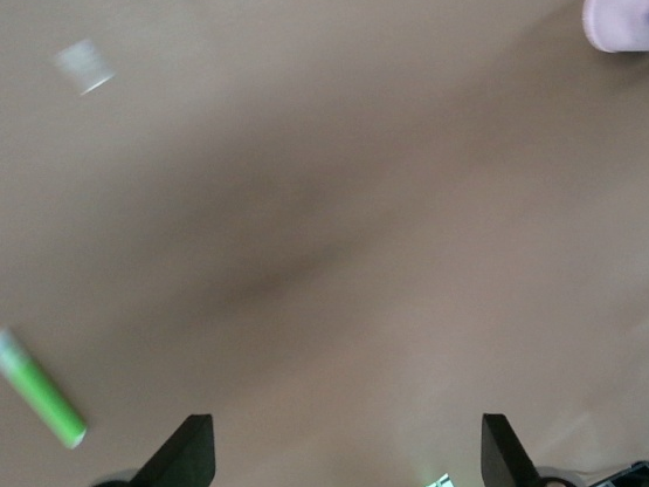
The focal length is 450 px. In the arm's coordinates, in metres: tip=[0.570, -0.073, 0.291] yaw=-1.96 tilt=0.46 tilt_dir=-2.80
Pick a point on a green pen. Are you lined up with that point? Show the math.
Green pen: at (41, 393)
Going straight down, the gripper lands at: (265, 196)
Gap right in the picture ≈ -0.222 m
Gap up in the picture ≈ -0.158 m
Picture right, in the arm's axes = (cos(yaw), sin(yaw)) = (cos(-1.96), sin(-1.96)) = (-0.379, -0.925)
Picture up, in the arm's axes = (-sin(yaw), cos(yaw)) = (0.925, -0.379)
Move = gap right × picture right + gap up × picture up = -0.222 × (-0.379, -0.925) + (-0.158) × (0.925, -0.379) = (-0.062, 0.265) m
Goal = tip + move = (0.570, -0.073) + (-0.062, 0.265) = (0.508, 0.192) m
Length of the move = √((-0.062)² + 0.265²) = 0.272 m
Lined up (within 0.02 m)? 0.272 ≥ 0.02, so no
